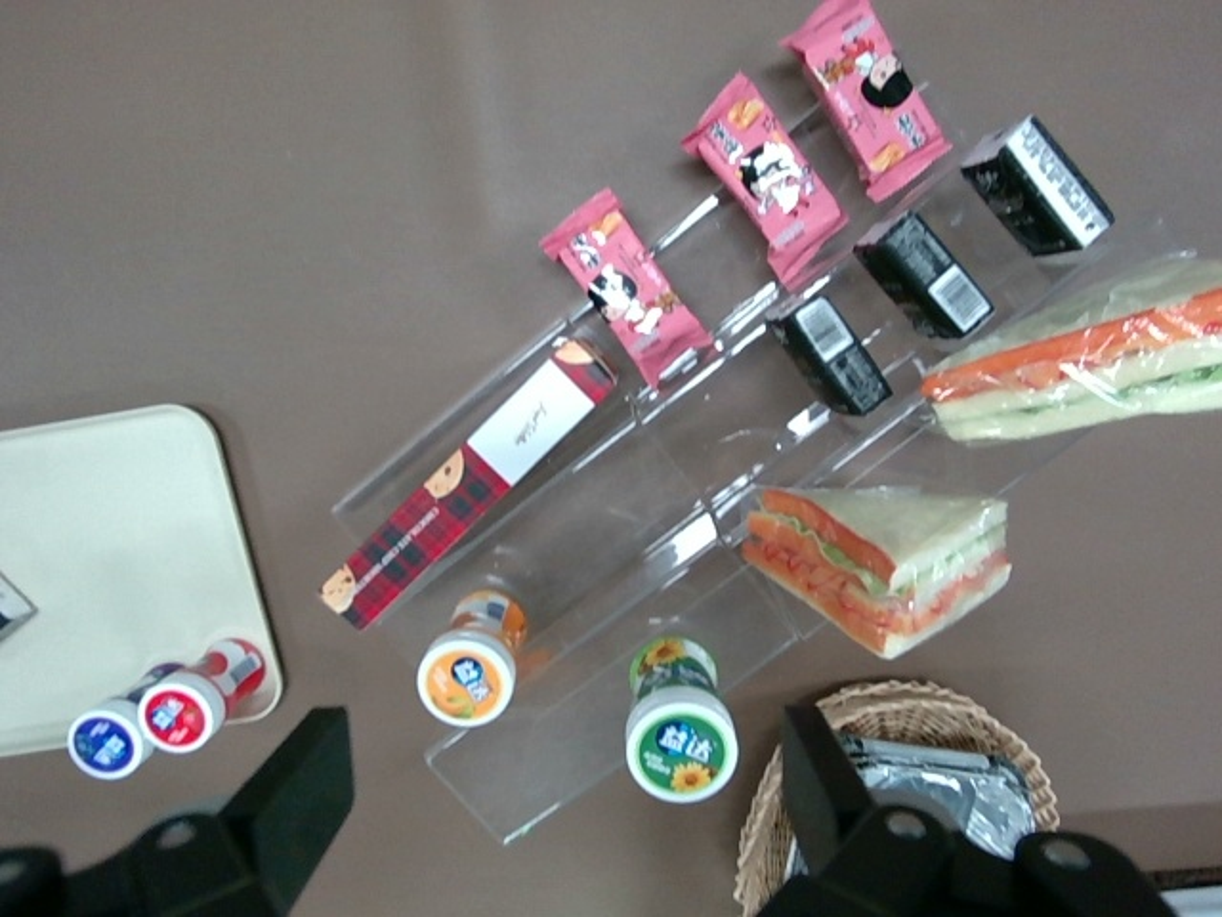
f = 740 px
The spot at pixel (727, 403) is 0 millimeters above the tabletop.
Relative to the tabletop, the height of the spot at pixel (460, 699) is 170 millimeters.
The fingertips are 416 millimeters off the tabletop.
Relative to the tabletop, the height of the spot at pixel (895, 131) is 67 millimeters.
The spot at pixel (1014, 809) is 86 millimeters above the tabletop.
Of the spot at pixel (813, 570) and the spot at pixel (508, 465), the spot at pixel (508, 465) is lower.
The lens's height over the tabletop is 559 millimeters.
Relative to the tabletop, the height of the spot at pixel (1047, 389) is 202 millimeters.
